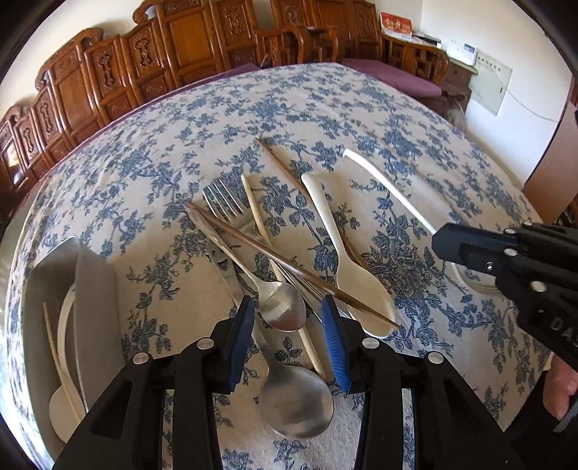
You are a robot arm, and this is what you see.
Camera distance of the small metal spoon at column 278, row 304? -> 13.0 centimeters
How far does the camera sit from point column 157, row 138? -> 29.4 centimeters
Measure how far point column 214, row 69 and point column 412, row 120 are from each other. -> 104.8 centimeters
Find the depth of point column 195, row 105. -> 35.1 centimeters
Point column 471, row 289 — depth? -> 14.1 centimeters
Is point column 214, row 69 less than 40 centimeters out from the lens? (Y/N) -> N
